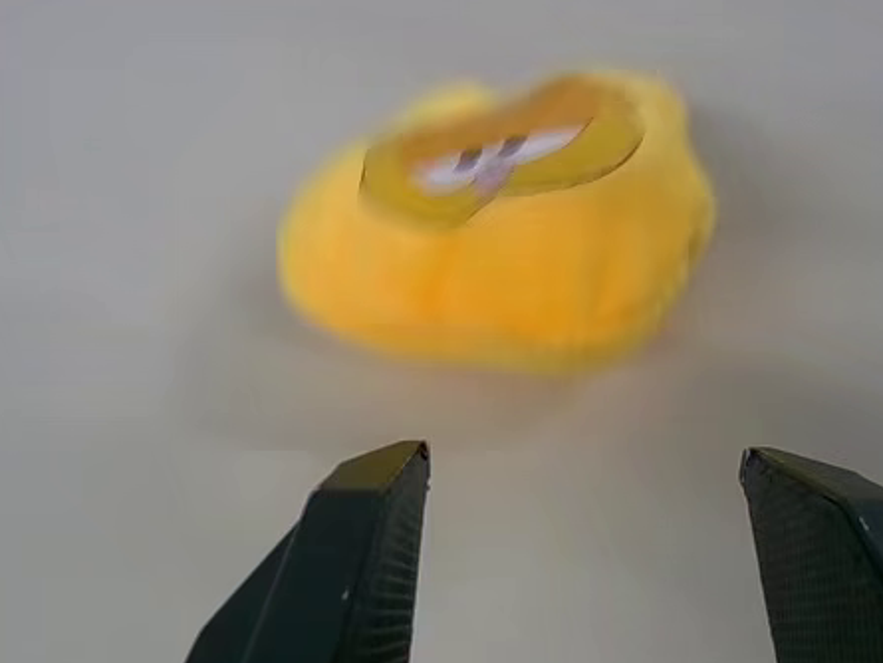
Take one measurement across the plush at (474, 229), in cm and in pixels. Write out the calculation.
True size: about 11.5 cm
Edge pixels: (278, 248), (713, 208)
Apparent size = sqrt((713 - 278)^2 + (248 - 208)^2) = 437 px
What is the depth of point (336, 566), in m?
0.067
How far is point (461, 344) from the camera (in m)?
0.192
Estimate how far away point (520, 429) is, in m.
0.196
